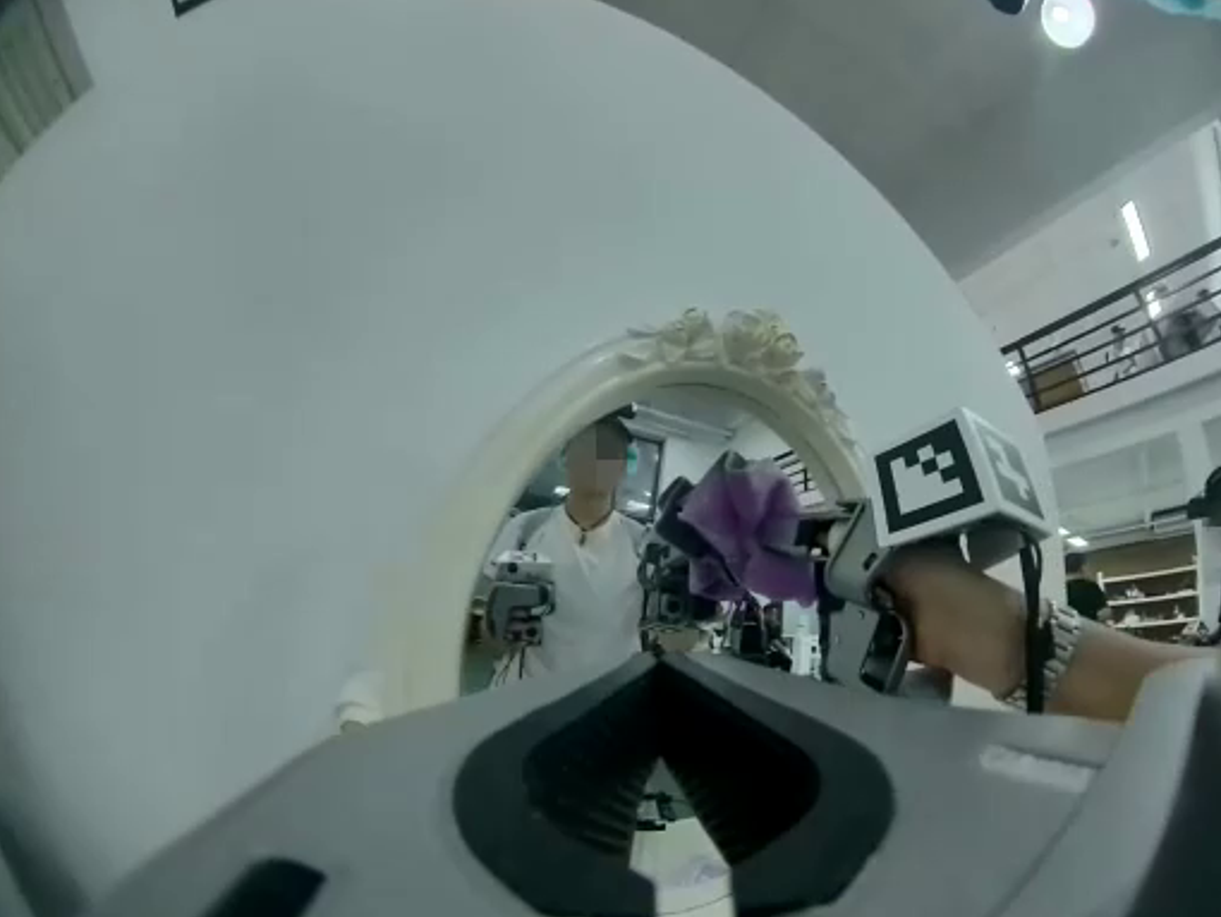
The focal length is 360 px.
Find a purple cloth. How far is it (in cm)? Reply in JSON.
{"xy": [745, 508], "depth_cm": 29.5}
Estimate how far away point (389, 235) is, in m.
0.270
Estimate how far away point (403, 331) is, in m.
0.260
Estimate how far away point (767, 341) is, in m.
0.363
